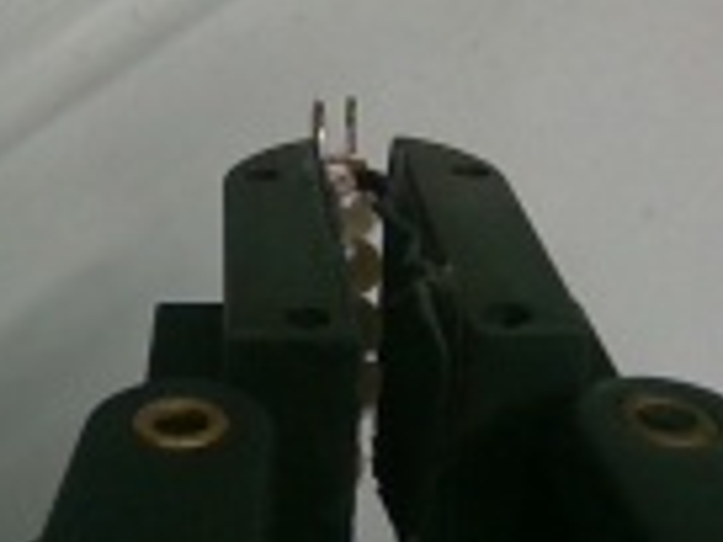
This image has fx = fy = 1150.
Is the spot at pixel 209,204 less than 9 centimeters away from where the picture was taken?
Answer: No
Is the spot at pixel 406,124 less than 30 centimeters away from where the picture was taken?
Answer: Yes
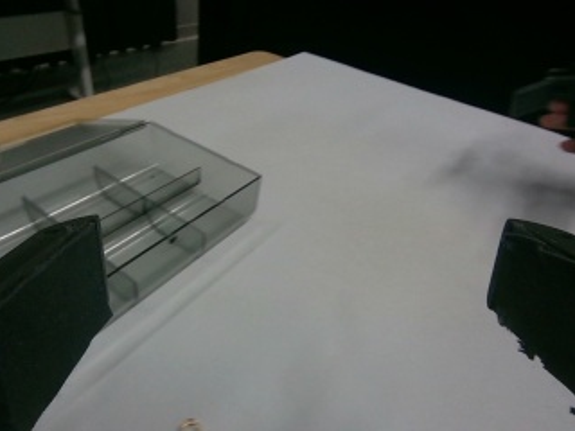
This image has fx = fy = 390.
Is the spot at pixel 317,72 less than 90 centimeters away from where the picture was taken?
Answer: Yes
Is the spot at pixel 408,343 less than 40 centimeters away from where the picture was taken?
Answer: Yes
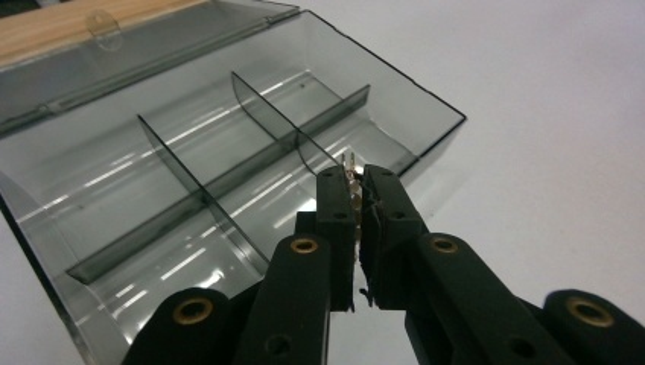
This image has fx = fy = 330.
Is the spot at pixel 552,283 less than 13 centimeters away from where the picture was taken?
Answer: No
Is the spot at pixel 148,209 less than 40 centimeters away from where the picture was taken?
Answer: Yes
